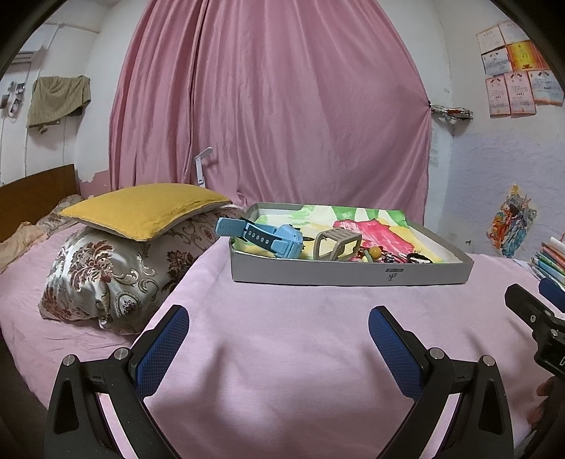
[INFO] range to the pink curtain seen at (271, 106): 113.7 centimetres
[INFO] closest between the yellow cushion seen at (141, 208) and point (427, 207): the yellow cushion seen at (141, 208)
